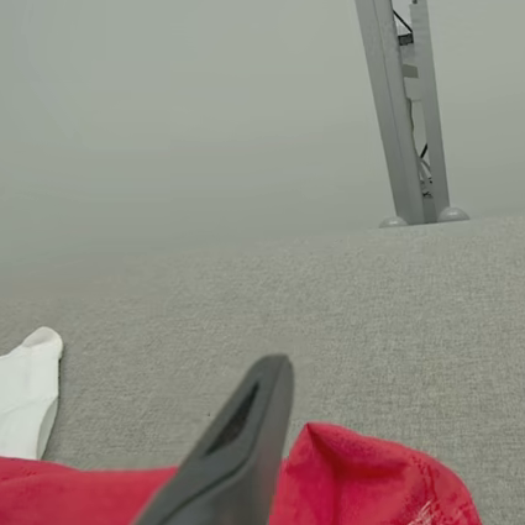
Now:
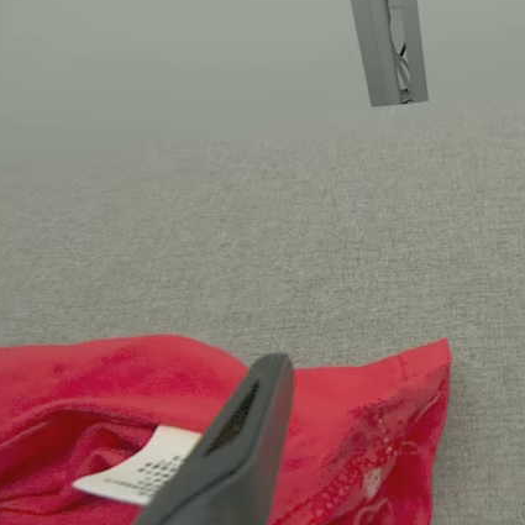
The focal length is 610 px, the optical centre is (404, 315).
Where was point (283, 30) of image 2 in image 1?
[314, 142]
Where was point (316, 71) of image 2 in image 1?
[344, 178]
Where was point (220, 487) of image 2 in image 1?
on the gripper
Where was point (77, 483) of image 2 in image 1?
out of view
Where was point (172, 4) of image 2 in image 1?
[211, 119]
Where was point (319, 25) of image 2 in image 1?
[347, 138]
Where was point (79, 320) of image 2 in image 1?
[124, 461]
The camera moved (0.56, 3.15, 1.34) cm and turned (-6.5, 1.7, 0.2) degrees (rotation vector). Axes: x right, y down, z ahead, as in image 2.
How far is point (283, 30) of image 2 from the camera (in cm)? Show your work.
Same point in image 1: (314, 142)
Lens distortion: small
Without the rotation = (314, 142) rotated by (6.5, -1.7, -0.2) degrees = (291, 64)
Shift in y = 64 − 30 = 34 px
Pixels from centre = 64 − 315 = -251 px
Depth = (focal length × move down − pixels from centre × move ahead) / shift = (610 × 3.15 − (-251) × 1.34) / 34 = (1921.5 − (-336.34)) / 34 = 2257.84 / 34 = 66.4 cm
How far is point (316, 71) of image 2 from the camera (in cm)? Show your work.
Same point in image 1: (344, 178)
Lens distortion: small
Without the rotation = (344, 178) rotated by (6.5, -1.7, -0.2) degrees = (323, 103)
Shift in y = 103 − 71 = 32 px
Pixels from centre = 103 − 315 = -212 px
Depth = (focal length × move down − pixels from centre × move ahead) / shift = (610 × 3.15 − (-212) × 1.34) / 32 = (1921.5 − (-284.08)) / 32 = 2205.58 / 32 = 68.9 cm
